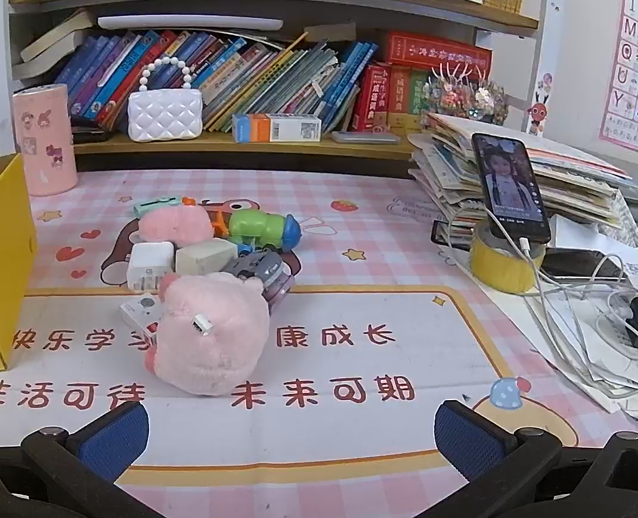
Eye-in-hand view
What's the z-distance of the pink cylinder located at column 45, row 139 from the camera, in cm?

53.3cm

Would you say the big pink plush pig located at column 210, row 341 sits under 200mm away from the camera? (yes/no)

no

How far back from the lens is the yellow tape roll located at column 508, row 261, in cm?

44.0cm

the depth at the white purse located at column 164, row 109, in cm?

66.6cm

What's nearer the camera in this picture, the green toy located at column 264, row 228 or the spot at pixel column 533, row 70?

the green toy located at column 264, row 228

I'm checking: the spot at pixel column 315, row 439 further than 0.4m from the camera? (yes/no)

no

